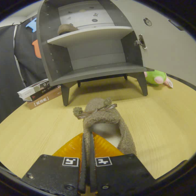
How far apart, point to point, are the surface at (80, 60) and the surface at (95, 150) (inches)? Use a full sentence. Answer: Going straight from the surface at (80, 60) to the surface at (95, 150) covers 21.2 inches.
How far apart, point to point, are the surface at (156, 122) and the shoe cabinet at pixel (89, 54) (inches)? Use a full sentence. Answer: Going straight from the surface at (156, 122) to the shoe cabinet at pixel (89, 54) covers 20.2 inches.
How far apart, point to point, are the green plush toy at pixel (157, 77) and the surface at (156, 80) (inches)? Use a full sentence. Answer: Going straight from the green plush toy at pixel (157, 77) to the surface at (156, 80) covers 0.8 inches.
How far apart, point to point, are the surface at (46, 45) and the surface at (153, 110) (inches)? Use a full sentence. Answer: Going straight from the surface at (46, 45) to the surface at (153, 110) covers 18.7 inches.
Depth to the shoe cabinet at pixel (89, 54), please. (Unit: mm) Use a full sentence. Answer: Looking through the camera, the shoe cabinet at pixel (89, 54) is about 472 millimetres away.
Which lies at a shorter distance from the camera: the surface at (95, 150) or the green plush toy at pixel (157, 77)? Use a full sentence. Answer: Between the surface at (95, 150) and the green plush toy at pixel (157, 77), the lens is nearest to the surface at (95, 150).
